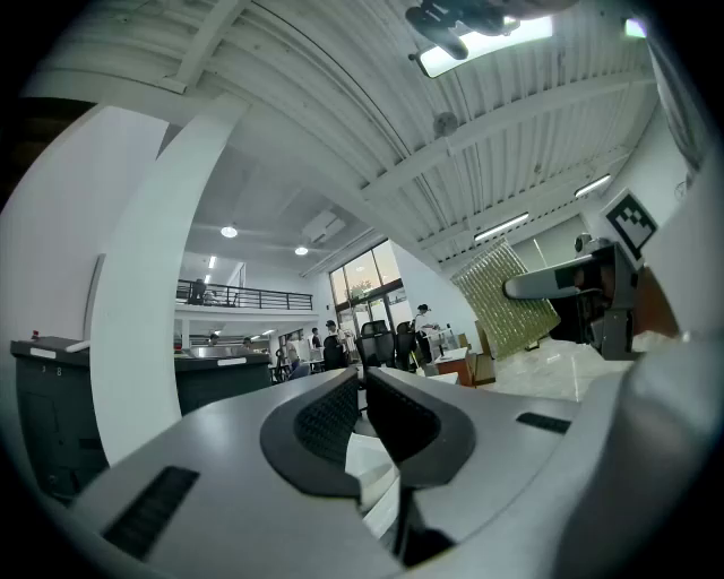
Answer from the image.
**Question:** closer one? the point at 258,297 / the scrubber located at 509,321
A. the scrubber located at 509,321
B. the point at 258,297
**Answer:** A. the scrubber located at 509,321

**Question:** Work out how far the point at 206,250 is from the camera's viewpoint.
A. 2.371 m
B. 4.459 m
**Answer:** B. 4.459 m

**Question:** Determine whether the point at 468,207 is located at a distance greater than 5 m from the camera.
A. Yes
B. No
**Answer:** B. No

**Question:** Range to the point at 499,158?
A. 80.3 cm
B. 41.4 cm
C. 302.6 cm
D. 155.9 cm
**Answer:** D. 155.9 cm

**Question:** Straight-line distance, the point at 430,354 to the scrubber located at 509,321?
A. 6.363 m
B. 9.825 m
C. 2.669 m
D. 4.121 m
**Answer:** D. 4.121 m

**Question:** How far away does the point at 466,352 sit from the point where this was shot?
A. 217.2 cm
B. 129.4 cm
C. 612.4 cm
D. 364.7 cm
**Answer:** A. 217.2 cm

